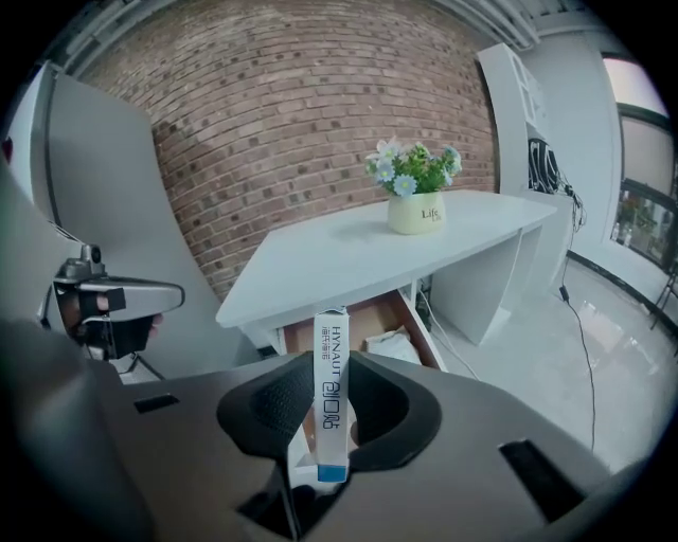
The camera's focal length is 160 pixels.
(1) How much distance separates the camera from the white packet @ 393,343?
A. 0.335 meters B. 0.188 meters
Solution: A. 0.335 meters
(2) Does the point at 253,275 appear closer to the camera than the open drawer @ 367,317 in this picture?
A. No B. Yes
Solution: B. Yes
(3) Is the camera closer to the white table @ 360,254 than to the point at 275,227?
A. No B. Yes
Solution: B. Yes
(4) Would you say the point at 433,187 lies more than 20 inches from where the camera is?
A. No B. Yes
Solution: A. No
